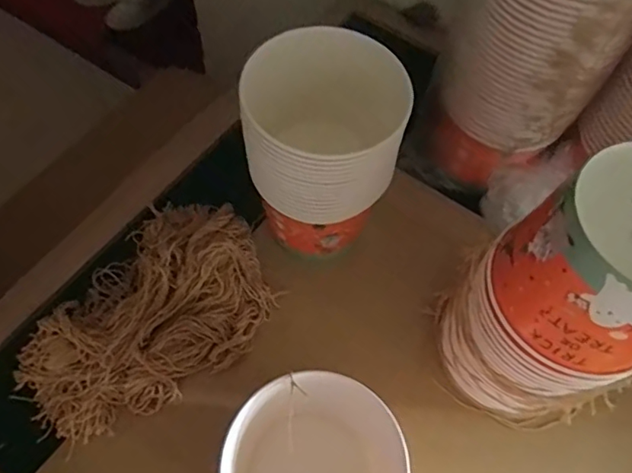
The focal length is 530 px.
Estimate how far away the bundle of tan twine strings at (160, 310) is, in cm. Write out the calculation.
Endpoints: (43, 426), (248, 227)
True span ≈ 33.6 cm
Span in the image = sqrt((248 - 43)^2 + (426 - 227)^2) = 286 px
Distance = focal length * true span / span in the image = 530 * 33.6 / 286 = 62.3 cm
